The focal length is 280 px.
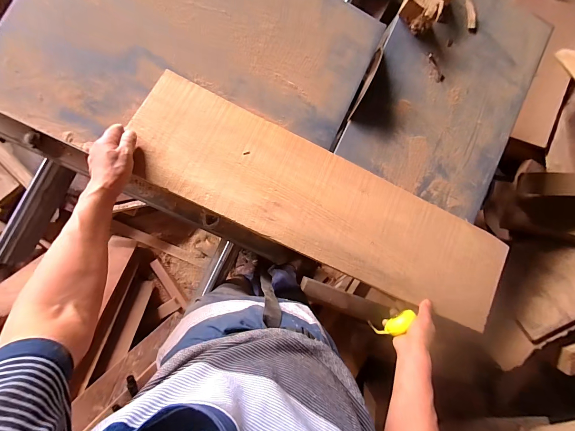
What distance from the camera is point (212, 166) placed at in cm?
57.5

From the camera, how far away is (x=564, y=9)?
115.4 cm

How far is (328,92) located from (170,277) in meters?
1.02

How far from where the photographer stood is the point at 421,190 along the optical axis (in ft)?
2.29

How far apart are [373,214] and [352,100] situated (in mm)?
280

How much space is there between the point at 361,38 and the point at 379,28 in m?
0.07

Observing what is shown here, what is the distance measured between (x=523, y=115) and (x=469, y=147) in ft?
2.42

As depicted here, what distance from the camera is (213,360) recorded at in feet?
1.01

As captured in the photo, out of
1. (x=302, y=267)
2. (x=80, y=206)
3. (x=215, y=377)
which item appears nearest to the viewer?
(x=215, y=377)

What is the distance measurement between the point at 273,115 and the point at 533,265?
102.1 centimetres

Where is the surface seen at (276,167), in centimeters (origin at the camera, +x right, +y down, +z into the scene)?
(-2.3, -10.2, 60.6)

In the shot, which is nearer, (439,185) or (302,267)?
(439,185)

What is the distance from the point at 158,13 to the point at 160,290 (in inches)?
40.95

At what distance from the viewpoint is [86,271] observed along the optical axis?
36.7cm

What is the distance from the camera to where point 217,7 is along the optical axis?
63.7 cm

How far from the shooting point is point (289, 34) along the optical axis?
663mm

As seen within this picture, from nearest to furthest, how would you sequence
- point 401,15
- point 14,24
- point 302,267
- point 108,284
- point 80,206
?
1. point 80,206
2. point 14,24
3. point 401,15
4. point 108,284
5. point 302,267

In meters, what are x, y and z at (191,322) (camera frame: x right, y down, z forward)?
(-0.163, 0.182, 0.483)

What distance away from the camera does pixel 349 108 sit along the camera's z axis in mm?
678

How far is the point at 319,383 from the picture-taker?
1.082 ft

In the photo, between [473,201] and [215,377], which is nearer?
[215,377]

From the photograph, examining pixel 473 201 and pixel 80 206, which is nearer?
pixel 80 206

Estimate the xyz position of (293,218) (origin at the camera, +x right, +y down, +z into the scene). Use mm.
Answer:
(12, 6, 595)
